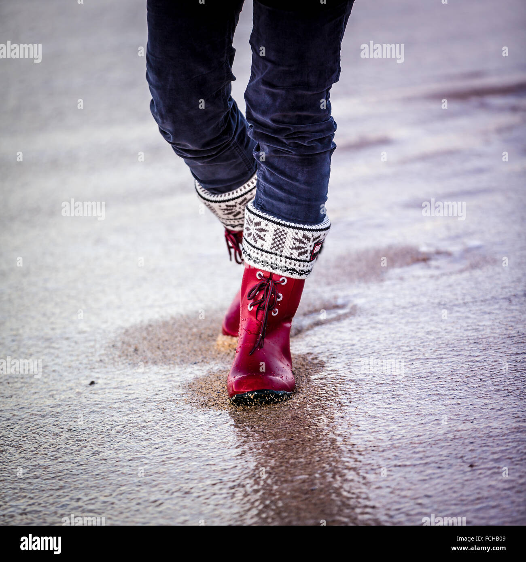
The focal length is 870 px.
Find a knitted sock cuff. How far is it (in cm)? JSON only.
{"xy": [282, 244], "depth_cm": 138.1}
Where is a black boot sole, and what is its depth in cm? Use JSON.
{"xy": [260, 397], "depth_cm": 135.1}
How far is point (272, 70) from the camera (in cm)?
131.1
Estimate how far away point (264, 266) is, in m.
1.40
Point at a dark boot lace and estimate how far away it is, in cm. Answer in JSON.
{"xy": [264, 302], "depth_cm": 139.3}
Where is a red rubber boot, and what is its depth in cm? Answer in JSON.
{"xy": [264, 338], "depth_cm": 139.4}
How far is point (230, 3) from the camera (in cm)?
135.4
